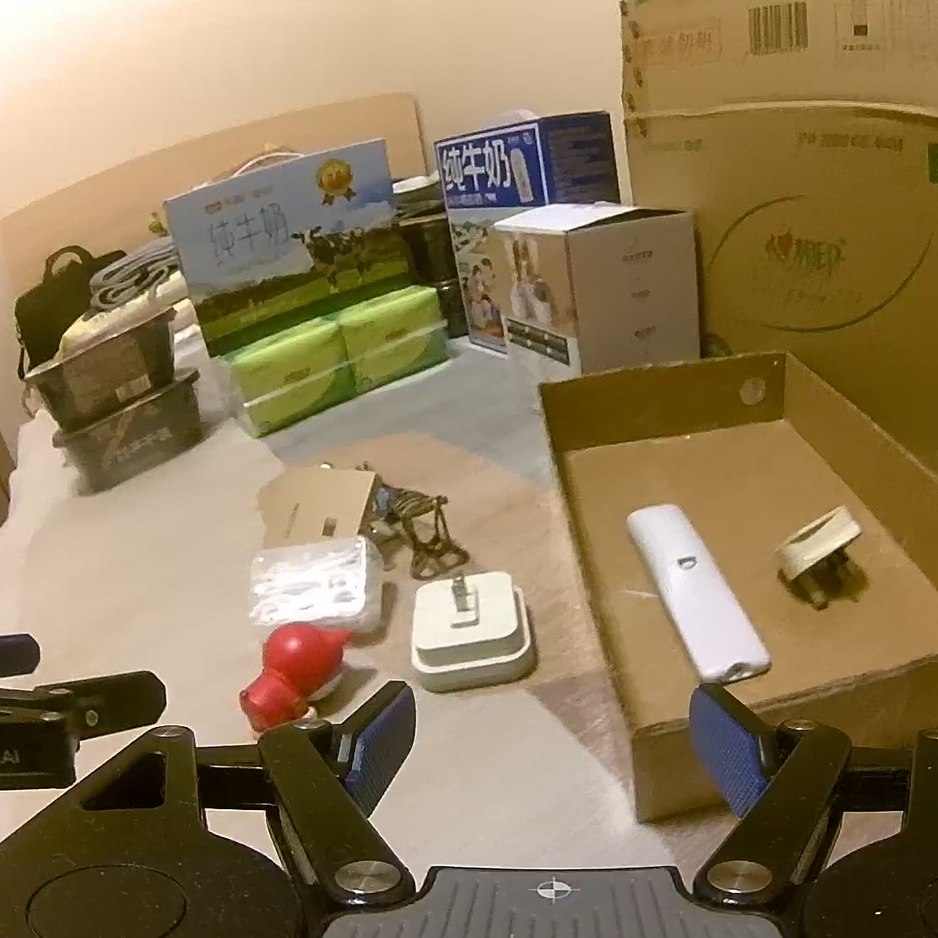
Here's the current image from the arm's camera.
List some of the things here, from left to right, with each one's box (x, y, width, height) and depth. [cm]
- black bag: [14, 246, 111, 133]; 114.1 cm
- black plastic container: [25, 308, 150, 124]; 56.1 cm
- black plastic container: [53, 369, 149, 122]; 63.4 cm
- blue milk carton box: [164, 140, 245, 212]; 61.3 cm
- red toy: [240, 623, 111, 110]; 30.8 cm
- clear plastic package: [249, 536, 134, 97]; 36.3 cm
- black plastic container: [398, 212, 60, 73]; 75.7 cm
- blue milk carton box: [435, 112, 184, 239]; 60.3 cm
- black plastic container: [436, 279, 33, 59]; 78.7 cm
- large cardboard box: [494, 203, 206, 177]; 47.0 cm
- white remote control: [627, 504, 143, 179]; 31.7 cm

